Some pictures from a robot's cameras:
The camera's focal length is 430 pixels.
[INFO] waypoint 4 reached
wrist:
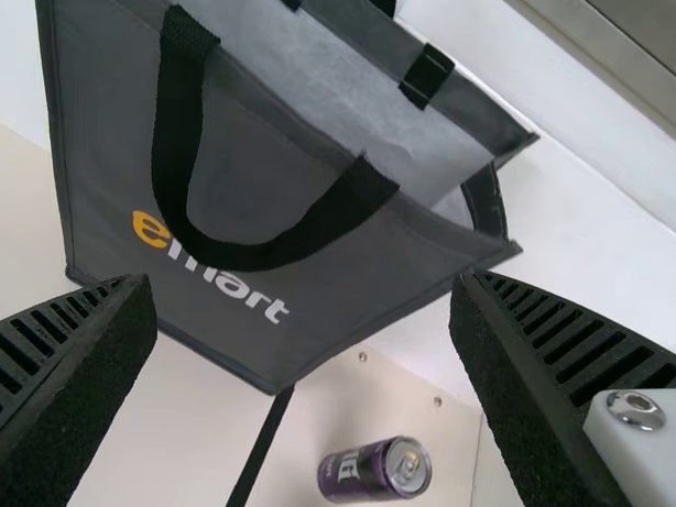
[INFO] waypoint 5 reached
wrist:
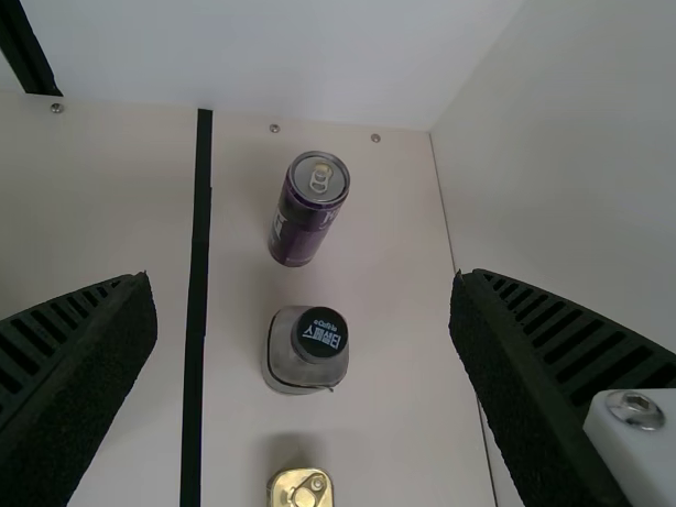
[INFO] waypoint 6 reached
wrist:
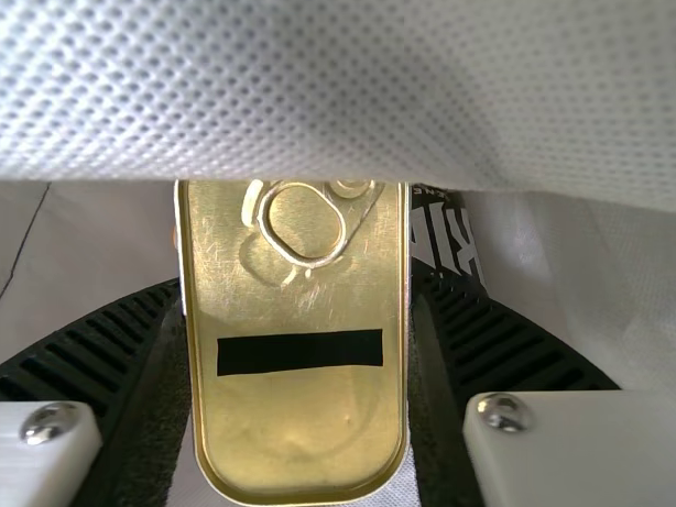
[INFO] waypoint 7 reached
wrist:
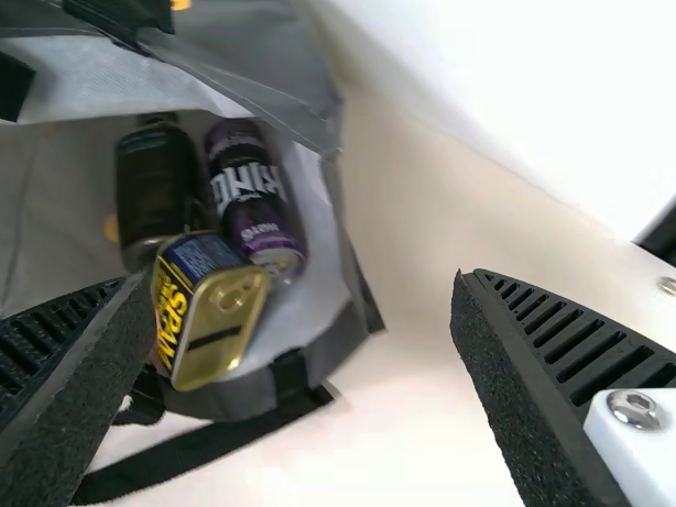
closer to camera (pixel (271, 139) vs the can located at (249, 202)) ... can located at (249, 202)
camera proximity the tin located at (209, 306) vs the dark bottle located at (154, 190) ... tin
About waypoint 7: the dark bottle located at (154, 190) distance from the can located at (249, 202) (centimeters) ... 8
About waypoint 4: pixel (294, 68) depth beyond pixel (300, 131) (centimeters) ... 11
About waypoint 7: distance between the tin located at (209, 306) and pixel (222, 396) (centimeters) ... 8
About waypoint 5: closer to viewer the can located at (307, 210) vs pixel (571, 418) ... pixel (571, 418)
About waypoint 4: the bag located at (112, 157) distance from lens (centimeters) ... 31
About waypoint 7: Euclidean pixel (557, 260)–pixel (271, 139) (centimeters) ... 27
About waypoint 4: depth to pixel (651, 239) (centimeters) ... 38
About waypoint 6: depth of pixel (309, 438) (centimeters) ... 11
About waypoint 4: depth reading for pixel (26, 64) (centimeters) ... 45
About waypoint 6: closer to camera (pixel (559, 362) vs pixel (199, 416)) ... pixel (559, 362)
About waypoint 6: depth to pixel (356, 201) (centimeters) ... 10
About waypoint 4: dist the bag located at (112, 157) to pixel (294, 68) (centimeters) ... 15
